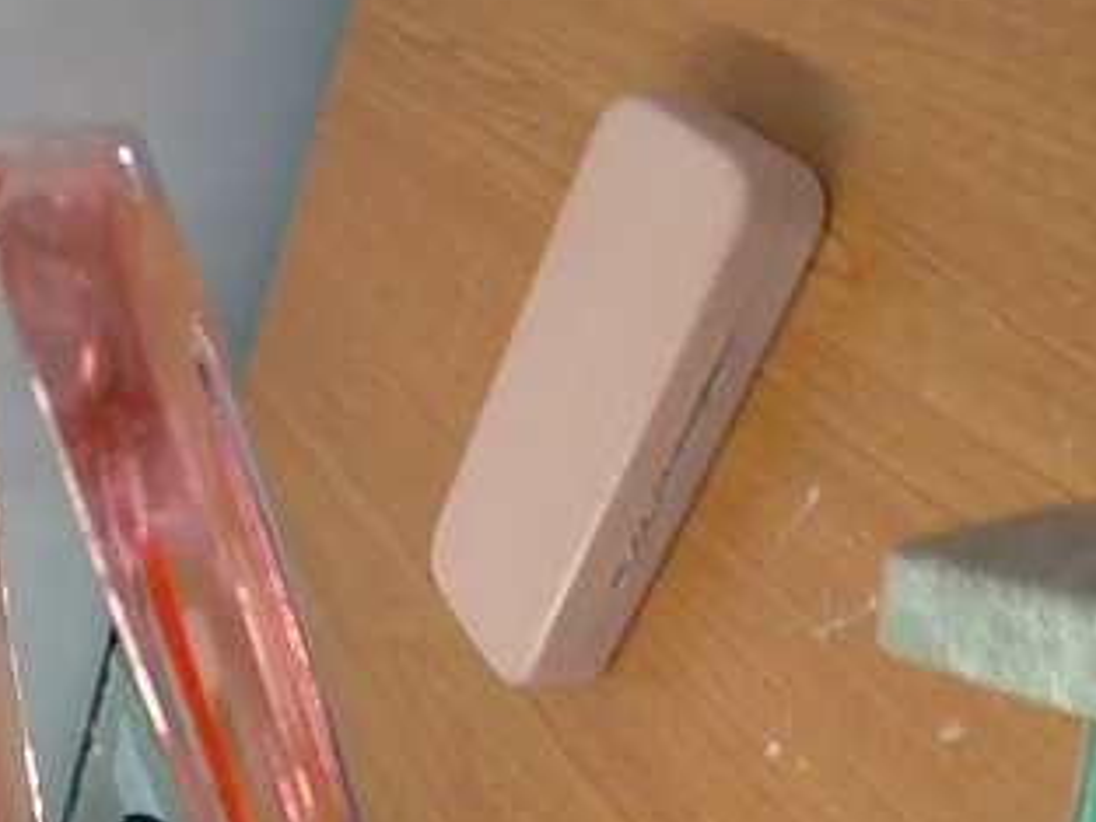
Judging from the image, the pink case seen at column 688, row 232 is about 16.5 cm long.
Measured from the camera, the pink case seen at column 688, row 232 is 33.7 cm away.
